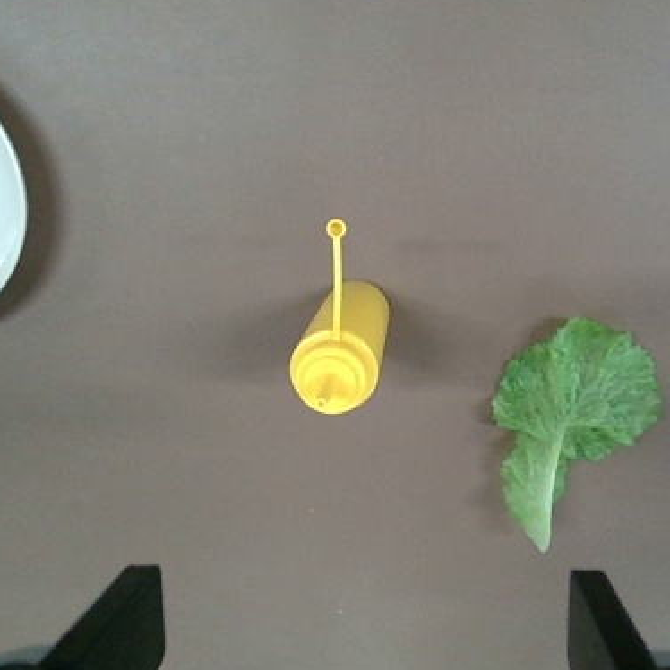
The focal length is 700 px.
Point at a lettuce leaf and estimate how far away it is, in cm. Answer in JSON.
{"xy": [579, 395], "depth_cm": 50.5}
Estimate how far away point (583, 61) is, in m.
0.460
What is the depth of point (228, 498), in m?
0.549
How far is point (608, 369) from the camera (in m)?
0.506
